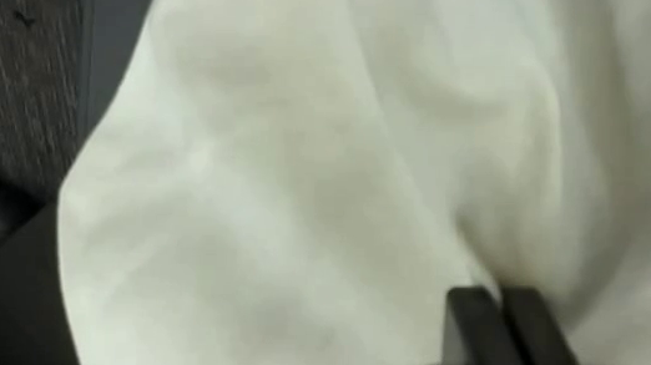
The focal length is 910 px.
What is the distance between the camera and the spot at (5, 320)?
It's about 90.3 in away.

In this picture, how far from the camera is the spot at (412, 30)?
About 7.3 in.

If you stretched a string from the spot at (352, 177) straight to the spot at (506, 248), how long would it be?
approx 1.4 in

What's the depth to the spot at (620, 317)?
It's about 6.7 in away.

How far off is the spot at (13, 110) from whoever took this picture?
Roughly 98.2 in from the viewpoint.

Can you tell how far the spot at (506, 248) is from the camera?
Looks like 6.7 in.

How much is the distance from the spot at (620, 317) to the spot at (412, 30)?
The distance is about 2.7 in.

